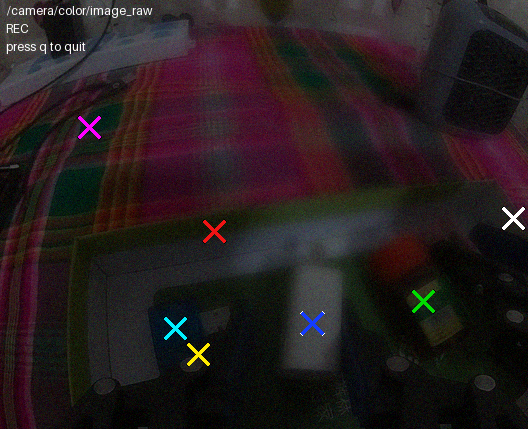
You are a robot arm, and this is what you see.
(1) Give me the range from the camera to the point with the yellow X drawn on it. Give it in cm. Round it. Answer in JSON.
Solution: {"value_cm": 8}
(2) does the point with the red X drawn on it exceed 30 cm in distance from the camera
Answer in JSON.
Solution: {"value": false}
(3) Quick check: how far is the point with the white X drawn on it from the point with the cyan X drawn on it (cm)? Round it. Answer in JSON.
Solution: {"value_cm": 20}
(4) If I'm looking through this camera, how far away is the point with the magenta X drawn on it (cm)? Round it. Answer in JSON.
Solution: {"value_cm": 20}
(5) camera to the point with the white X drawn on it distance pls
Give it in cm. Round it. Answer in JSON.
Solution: {"value_cm": 14}
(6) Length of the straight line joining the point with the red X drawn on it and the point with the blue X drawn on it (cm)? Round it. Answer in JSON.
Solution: {"value_cm": 6}
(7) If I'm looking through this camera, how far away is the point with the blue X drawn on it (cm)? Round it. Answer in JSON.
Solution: {"value_cm": 9}
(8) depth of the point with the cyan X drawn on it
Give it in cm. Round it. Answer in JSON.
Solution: {"value_cm": 11}
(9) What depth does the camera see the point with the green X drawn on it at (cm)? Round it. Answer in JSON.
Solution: {"value_cm": 11}
